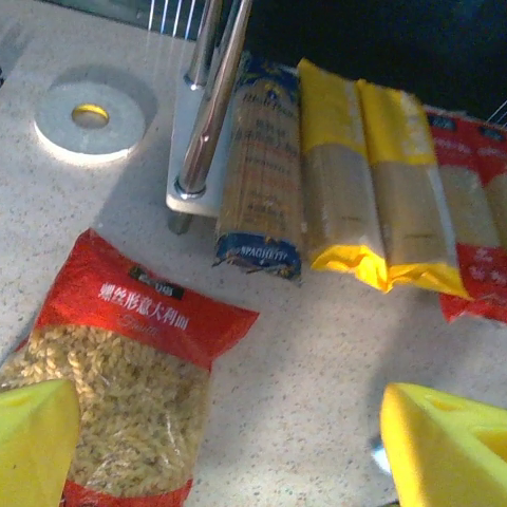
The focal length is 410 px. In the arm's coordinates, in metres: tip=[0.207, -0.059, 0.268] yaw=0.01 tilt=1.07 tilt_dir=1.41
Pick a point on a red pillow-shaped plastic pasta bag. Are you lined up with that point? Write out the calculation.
Red pillow-shaped plastic pasta bag: pixel (112, 370)
Spot straight below the gripper: (130, 477)
Offset right in the picture ≈ -0.022 m
Offset up in the picture ≈ 0.069 m
Picture right, in the arm's axes = (cos(yaw), sin(yaw)) = (cos(0.01), sin(0.01)) = (1.000, 0.010)
Picture up, in the arm's axes = (-sin(yaw), cos(yaw)) = (-0.010, 1.000)
Move = offset right × picture right + offset up × picture up = -0.022 × (1.000, 0.010) + 0.069 × (-0.010, 1.000) = (-0.023, 0.069) m
New position = tip + move = (0.207, -0.059) + (-0.023, 0.069) = (0.184, 0.010) m
Length of the move = √((-0.023)² + 0.069²) = 0.073 m
Lined up (within 0.02 m)? 0.073 ≥ 0.02, so no
